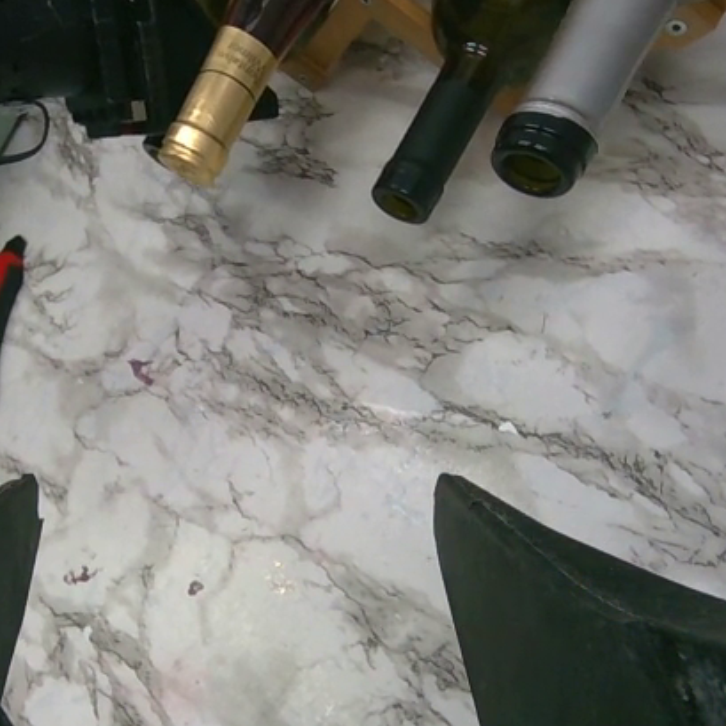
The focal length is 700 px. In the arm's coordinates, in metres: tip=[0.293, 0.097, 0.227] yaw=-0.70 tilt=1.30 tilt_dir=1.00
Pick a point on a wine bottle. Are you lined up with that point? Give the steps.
Wine bottle: at (274, 6)
Where the gripper would land, going straight down: (440, 603)
Offset right in the image ≈ -0.013 m
Offset up in the image ≈ 0.231 m
Image right, in the arm's axes = (cos(yaw), sin(yaw)) = (cos(-0.70), sin(-0.70)) = (0.765, -0.644)
Image up, in the arm's axes = (-sin(yaw), cos(yaw)) = (0.644, 0.765)
Move = offset right × image right + offset up × image up = -0.013 × (0.765, -0.644) + 0.231 × (0.644, 0.765) = (0.139, 0.185) m
Goal = tip + move = (0.293, 0.097) + (0.139, 0.185) = (0.432, 0.282) m
Length of the move = √(0.139² + 0.185²) = 0.231 m
Lined up (within 0.02 m)? 0.231 ≥ 0.02, so no
